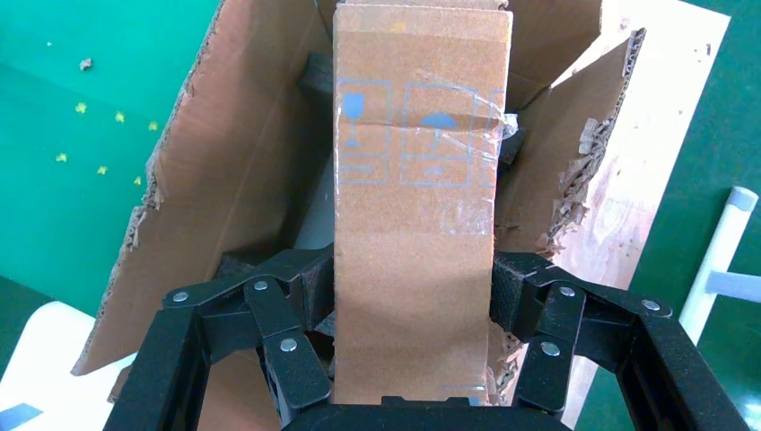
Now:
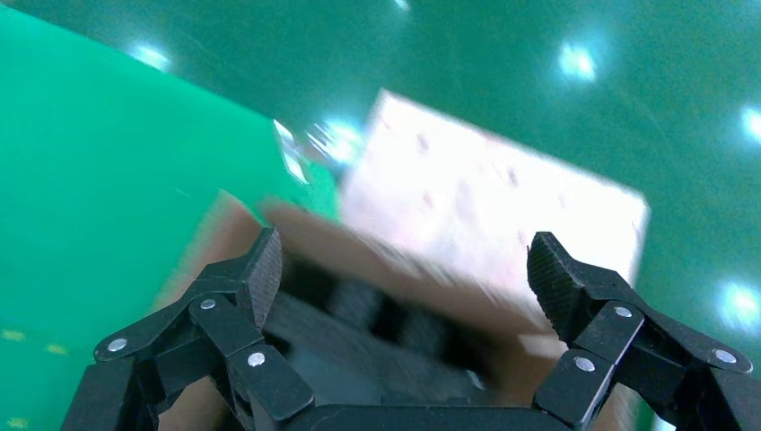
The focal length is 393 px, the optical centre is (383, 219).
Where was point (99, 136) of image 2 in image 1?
out of view
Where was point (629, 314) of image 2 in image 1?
on the gripper
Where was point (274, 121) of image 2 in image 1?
out of view
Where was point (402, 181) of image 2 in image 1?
out of view
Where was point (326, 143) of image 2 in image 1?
out of view
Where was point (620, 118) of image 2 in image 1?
out of view
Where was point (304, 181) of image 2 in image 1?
out of view
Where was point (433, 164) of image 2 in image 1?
out of view
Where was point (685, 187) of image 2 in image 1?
out of view
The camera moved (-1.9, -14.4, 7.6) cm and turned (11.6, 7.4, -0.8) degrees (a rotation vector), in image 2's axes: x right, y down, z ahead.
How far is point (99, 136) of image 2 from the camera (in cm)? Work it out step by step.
Match in image 1: out of view, so can't triangulate
Estimated depth ≈ 47.4 cm
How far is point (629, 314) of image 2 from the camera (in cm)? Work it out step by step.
Match in image 1: it moves with the camera, so can't triangulate
Estimated depth ≈ 9.9 cm
